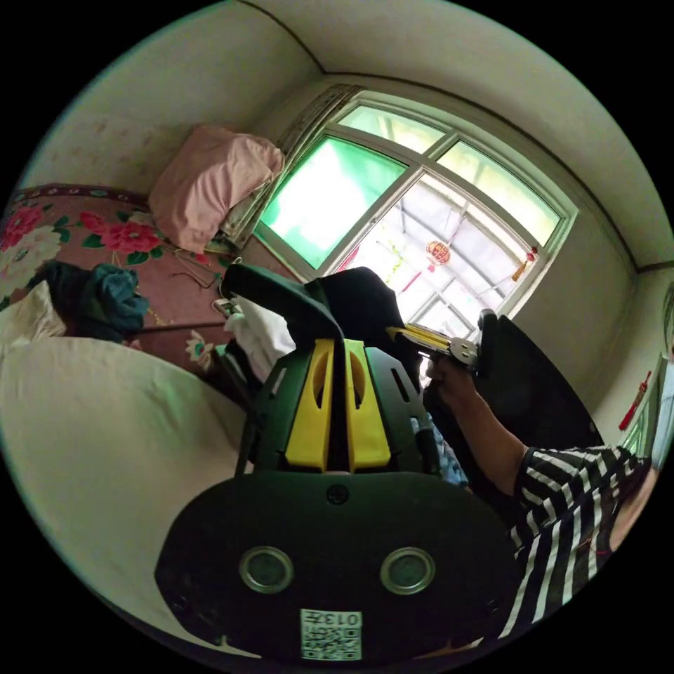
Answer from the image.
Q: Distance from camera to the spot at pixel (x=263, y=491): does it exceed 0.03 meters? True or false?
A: True
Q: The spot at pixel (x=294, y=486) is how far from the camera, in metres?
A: 0.047 meters
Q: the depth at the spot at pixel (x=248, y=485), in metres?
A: 0.045 meters
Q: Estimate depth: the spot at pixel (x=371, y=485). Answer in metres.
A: 0.047 meters
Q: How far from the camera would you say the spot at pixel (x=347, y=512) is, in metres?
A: 0.041 meters
